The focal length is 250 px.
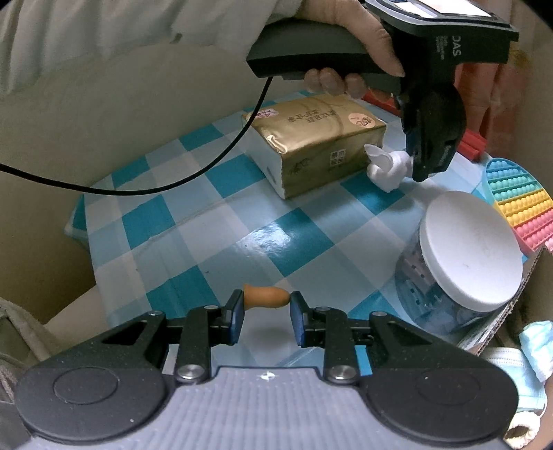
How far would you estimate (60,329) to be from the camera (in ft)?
0.98

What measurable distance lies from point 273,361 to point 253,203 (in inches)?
6.17

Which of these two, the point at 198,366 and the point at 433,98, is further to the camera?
the point at 433,98

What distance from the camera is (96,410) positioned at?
3.7 cm

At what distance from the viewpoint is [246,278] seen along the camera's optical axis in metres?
0.22

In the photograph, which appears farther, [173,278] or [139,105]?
[139,105]

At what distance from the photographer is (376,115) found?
356mm

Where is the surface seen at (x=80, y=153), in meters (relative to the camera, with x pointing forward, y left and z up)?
(0.271, 0.257, 0.116)

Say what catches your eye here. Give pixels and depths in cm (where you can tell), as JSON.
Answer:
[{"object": "white-lidded clear jar", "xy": [470, 249]}, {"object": "table", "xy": [194, 225], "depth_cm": 25.5}, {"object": "gold tissue pack", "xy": [318, 138], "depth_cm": 22.6}, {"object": "white wad", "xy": [387, 168], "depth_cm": 23.0}, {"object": "black cable", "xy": [211, 167]}]

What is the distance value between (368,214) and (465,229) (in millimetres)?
110

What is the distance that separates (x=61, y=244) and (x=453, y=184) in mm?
596

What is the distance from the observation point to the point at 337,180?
0.28 m

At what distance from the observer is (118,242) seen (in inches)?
9.84

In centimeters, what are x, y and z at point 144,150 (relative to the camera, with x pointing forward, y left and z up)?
(33.5, 18.2, 13.0)

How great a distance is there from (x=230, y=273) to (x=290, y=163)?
0.366 feet

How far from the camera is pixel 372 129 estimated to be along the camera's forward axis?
237 mm

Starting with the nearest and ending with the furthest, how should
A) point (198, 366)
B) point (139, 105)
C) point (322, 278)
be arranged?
point (198, 366) → point (322, 278) → point (139, 105)

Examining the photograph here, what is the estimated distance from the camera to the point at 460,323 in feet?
0.48
